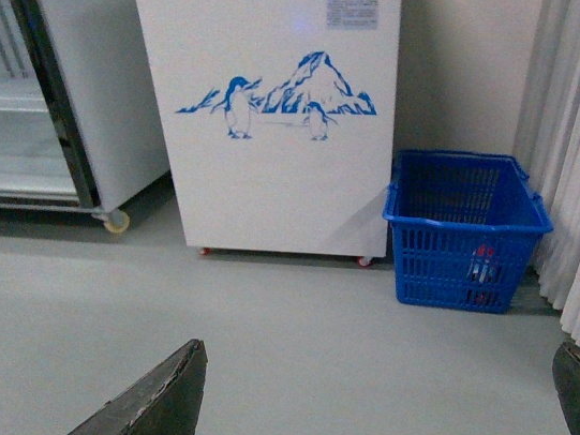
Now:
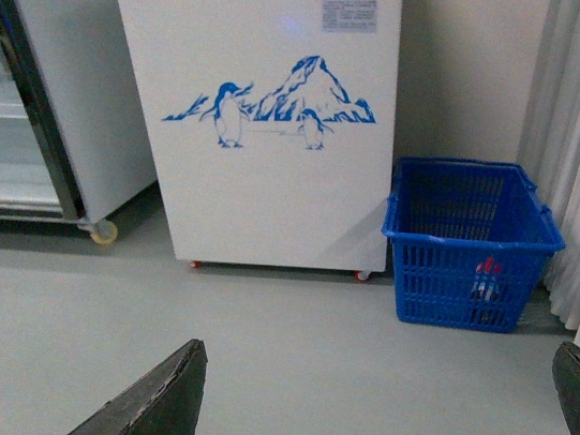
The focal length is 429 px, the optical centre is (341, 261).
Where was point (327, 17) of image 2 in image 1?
[331, 15]
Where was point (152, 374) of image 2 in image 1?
on the gripper
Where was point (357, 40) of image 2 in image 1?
[357, 39]
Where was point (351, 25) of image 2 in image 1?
[351, 24]
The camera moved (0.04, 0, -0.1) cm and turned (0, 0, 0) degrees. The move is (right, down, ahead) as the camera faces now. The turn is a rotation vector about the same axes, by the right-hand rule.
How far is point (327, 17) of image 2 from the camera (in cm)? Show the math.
Match in image 1: (331, 15)
Lens distortion: small
Without the rotation = (331, 15) rotated by (0, 0, 0) degrees = (331, 15)
Disparity in x = 331 − 327 = 4 px, too small to triangulate
Depth by eye ≈ 77.1 cm
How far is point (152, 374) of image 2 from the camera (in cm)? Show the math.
Match in image 1: it moves with the camera, so can't triangulate
Depth by eye ≈ 8.5 cm
